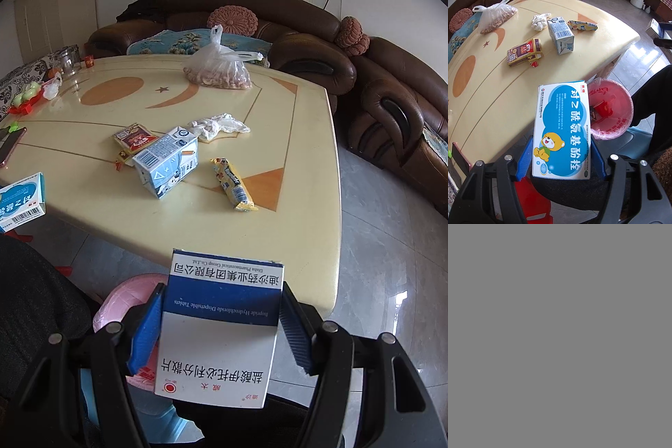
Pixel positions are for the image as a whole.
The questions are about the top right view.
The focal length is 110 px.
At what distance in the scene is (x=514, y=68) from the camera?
0.656 ft

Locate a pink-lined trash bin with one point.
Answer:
(617,127)

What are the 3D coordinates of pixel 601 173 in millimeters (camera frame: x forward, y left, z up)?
(65, -31, -46)

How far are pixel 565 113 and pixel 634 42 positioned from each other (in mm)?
277

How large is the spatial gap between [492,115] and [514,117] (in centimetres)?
5.9

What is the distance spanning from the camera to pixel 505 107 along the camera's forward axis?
19.6 centimetres

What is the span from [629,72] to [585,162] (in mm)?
855

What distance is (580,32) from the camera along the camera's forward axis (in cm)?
19.5

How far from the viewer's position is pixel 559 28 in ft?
0.474

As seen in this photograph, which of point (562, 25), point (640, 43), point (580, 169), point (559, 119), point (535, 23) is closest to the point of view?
point (580, 169)

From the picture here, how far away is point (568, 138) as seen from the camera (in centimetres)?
10.5

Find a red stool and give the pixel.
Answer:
(532, 203)

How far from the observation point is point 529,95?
0.193m

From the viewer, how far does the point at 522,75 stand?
0.646 ft

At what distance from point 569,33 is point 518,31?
16.6 cm

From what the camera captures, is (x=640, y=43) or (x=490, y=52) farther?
(x=640, y=43)

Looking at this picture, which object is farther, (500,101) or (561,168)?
(500,101)

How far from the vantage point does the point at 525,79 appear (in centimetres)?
19.6

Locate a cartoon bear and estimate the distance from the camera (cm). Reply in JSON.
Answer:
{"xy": [552, 142], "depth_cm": 10.6}

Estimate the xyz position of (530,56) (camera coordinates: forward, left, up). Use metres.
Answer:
(0.177, 0.056, 0.105)
